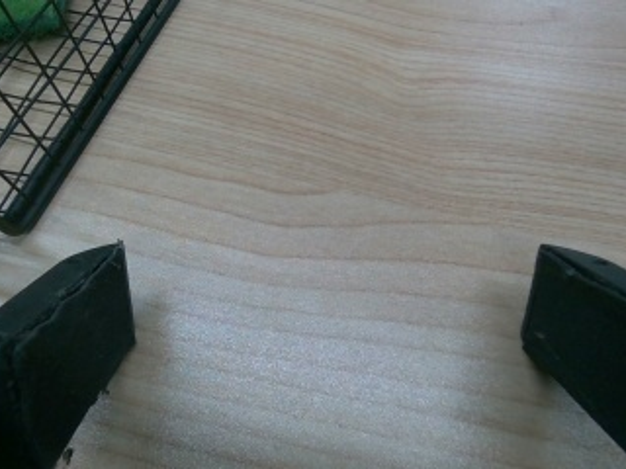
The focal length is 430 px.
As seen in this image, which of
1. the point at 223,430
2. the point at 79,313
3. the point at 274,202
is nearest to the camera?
the point at 79,313

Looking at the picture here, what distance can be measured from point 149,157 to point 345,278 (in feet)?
0.212

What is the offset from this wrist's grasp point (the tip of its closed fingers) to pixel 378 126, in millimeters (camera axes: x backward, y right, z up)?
(-14, 16, 38)

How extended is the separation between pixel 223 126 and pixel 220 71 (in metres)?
0.023

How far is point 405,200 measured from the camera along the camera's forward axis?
0.115 meters

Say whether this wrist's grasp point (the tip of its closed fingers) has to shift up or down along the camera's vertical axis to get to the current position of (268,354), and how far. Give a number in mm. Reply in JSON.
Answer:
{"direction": "down", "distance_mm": 20}

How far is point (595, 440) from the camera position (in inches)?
3.56

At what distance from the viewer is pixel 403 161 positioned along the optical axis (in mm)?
121

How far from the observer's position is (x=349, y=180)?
11.7 cm

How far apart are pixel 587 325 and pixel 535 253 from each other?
0.042 m

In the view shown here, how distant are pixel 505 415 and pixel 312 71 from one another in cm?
10.9

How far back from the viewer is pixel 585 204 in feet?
0.385

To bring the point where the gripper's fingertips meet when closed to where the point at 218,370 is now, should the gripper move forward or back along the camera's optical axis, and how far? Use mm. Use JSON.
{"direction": "back", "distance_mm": 20}

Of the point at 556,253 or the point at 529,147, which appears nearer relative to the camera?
the point at 556,253

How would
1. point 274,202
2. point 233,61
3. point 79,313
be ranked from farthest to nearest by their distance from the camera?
point 233,61 > point 274,202 > point 79,313

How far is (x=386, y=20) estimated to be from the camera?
149 millimetres

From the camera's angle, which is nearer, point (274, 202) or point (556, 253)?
point (556, 253)

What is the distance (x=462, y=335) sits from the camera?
0.099 m

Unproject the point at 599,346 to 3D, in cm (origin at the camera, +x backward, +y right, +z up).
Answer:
(-6.9, 4.5, -1.8)

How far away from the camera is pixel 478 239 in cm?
11.1

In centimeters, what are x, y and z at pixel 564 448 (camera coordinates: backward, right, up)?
(-8.9, 5.1, -4.4)

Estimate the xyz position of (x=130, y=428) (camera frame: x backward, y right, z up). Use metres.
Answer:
(-0.086, -0.038, -0.041)

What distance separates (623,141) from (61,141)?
0.528 ft

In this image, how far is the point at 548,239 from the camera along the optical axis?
4.40 inches

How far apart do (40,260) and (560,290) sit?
0.375 ft

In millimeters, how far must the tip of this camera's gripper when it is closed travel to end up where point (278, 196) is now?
21

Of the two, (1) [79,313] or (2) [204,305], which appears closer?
(1) [79,313]
